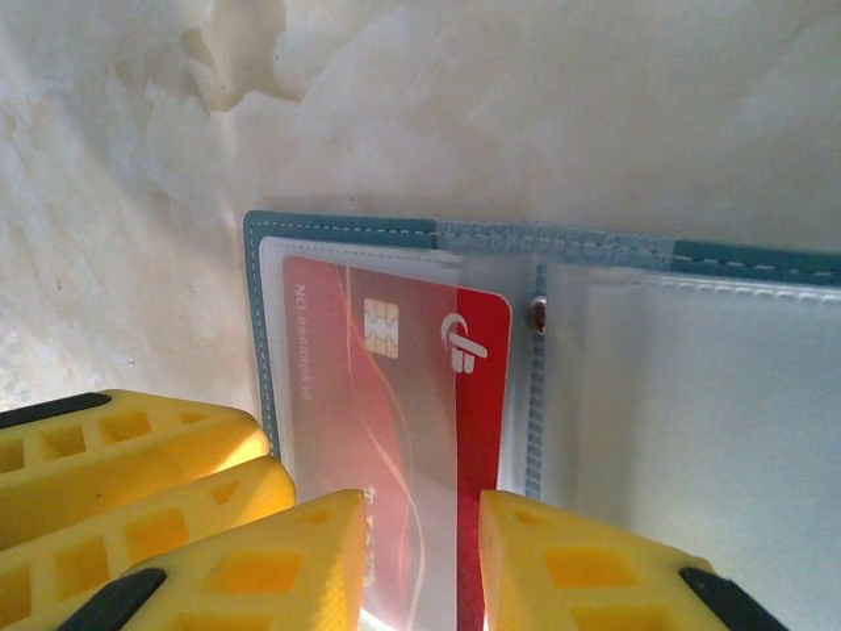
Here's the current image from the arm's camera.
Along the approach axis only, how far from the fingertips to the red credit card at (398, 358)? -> ~0.7 inches
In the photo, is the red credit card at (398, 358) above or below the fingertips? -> above
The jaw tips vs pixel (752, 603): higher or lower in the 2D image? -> higher
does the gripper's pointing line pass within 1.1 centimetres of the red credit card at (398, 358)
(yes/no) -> no
